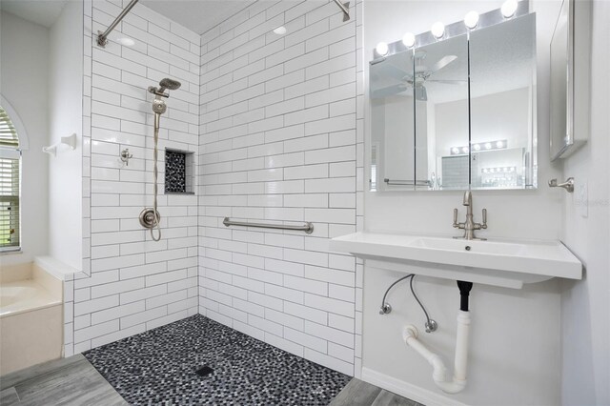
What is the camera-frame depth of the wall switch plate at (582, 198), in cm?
102.3
